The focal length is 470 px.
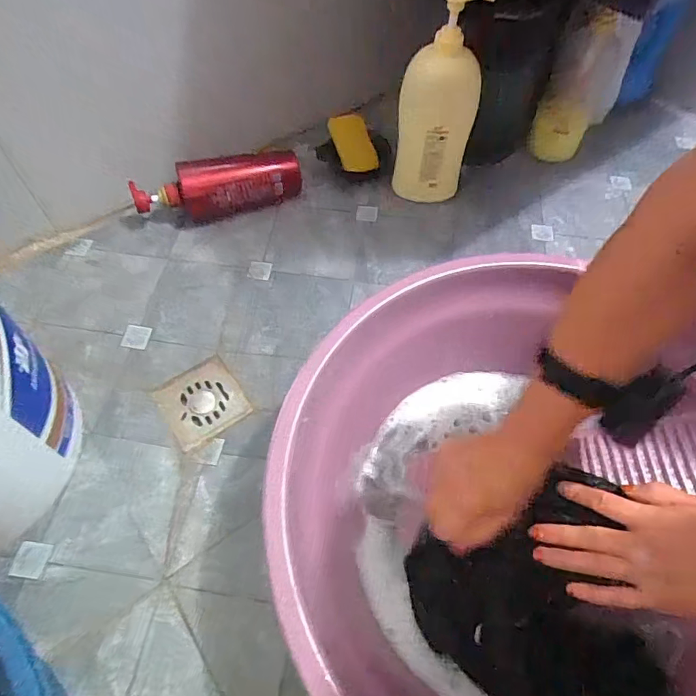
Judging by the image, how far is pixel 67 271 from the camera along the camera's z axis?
721 mm

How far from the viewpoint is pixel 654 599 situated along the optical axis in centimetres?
37.7

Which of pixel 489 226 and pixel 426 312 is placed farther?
pixel 489 226

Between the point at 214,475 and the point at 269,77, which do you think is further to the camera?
the point at 269,77

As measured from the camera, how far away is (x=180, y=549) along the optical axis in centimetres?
50.9

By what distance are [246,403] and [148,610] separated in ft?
0.81

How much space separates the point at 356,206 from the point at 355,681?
0.66m

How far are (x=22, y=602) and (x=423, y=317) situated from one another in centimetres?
51.0

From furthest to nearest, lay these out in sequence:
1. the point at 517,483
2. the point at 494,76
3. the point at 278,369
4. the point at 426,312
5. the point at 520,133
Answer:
1. the point at 520,133
2. the point at 494,76
3. the point at 278,369
4. the point at 426,312
5. the point at 517,483

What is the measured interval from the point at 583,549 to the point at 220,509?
1.216ft

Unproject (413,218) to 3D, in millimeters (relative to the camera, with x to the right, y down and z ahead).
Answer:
(108, -215, 784)

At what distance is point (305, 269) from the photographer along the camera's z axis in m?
0.72

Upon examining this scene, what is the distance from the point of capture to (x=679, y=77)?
33.95 inches

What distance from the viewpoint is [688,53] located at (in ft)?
2.67

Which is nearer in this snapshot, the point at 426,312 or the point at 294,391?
the point at 294,391

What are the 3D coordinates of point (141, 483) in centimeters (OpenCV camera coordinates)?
(-24.0, 15.8, 55.0)

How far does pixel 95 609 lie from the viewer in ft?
1.58

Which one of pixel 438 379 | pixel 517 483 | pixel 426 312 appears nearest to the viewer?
pixel 517 483

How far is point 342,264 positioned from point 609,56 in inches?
20.98

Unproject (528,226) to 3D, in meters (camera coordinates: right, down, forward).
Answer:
(0.297, -0.199, 0.775)

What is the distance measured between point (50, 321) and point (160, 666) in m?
0.47

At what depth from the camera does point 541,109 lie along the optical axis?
2.630ft

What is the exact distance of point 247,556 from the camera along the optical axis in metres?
0.50
